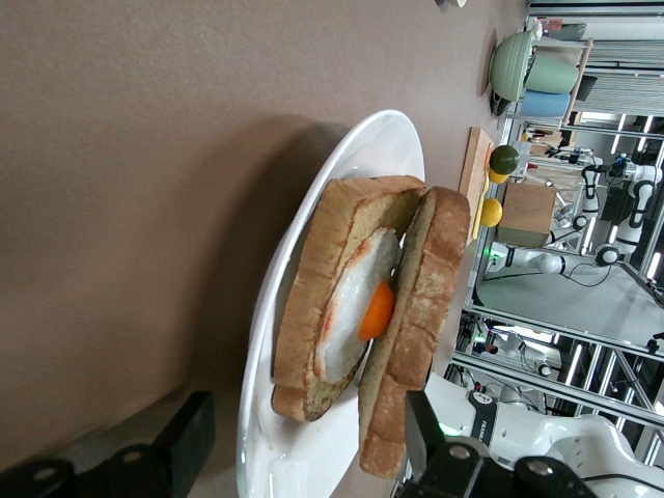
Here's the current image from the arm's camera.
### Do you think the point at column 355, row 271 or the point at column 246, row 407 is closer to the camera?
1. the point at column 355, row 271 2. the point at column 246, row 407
2

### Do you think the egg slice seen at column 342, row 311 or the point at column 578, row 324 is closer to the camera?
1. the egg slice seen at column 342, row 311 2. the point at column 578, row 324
1

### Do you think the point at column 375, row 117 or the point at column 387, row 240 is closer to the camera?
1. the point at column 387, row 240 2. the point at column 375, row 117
2

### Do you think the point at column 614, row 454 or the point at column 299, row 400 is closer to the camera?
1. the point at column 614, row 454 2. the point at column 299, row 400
2

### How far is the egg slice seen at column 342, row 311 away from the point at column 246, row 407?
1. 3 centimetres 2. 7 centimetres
2

